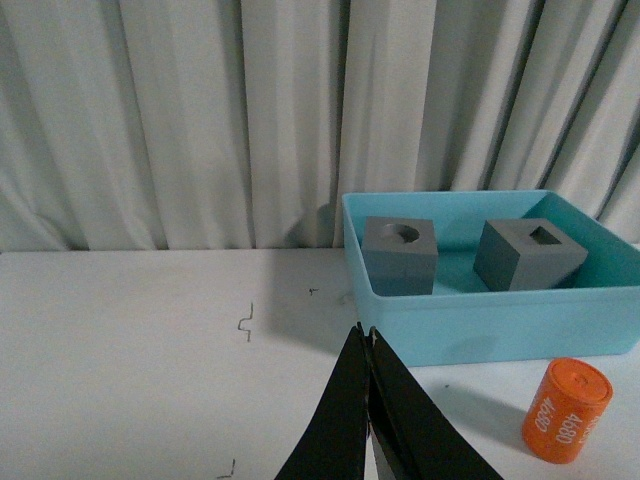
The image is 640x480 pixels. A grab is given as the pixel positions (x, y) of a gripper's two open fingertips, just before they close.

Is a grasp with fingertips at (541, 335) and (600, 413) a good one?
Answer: No

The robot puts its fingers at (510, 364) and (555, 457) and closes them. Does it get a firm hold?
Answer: No

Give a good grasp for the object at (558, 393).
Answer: [[525, 381], [613, 430]]

